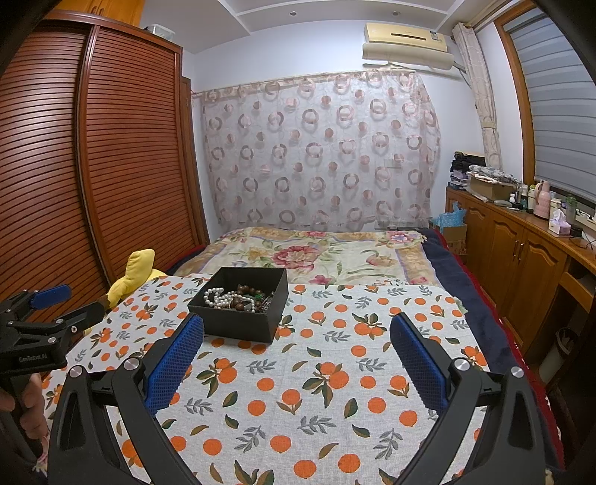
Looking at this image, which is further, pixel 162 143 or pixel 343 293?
pixel 162 143

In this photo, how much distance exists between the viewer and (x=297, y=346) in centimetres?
30.3

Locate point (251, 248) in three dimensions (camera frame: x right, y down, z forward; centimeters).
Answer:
(-26.9, -2.1, 134.5)

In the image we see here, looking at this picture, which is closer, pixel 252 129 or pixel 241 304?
pixel 241 304

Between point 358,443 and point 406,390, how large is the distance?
88mm

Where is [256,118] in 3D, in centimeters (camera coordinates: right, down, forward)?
(-38.3, -127.8, 192.3)

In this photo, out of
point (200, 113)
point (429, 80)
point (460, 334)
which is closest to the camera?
point (460, 334)

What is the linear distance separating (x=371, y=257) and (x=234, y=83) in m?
2.125

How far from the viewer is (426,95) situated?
5.011ft

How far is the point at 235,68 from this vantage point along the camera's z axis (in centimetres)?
174.0

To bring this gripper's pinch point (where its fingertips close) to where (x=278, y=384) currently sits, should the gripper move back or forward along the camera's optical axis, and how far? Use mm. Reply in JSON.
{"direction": "forward", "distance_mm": 116}

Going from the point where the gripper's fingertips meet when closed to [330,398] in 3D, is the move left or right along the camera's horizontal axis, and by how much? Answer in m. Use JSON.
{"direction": "right", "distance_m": 0.037}

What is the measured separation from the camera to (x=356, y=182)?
6.637 feet

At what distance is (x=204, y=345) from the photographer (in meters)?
0.308

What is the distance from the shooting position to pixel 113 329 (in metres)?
0.327

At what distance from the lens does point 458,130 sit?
5.218 feet

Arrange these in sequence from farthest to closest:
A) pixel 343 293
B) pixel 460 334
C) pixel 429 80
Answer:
pixel 429 80, pixel 343 293, pixel 460 334

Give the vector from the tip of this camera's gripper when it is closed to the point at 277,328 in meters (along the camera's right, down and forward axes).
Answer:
(-0.031, 0.082, 0.211)

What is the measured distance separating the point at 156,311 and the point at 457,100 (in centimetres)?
268.2

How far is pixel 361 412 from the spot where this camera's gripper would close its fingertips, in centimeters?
16.8

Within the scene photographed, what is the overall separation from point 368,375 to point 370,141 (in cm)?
205.9

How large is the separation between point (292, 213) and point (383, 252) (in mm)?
1223

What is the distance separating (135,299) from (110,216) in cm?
58.3

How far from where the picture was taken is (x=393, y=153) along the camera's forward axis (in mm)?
1831

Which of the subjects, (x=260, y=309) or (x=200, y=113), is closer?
(x=260, y=309)

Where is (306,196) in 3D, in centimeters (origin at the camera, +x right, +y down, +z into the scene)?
(9.6, -52.6, 215.6)

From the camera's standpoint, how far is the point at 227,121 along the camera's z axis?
196.4cm
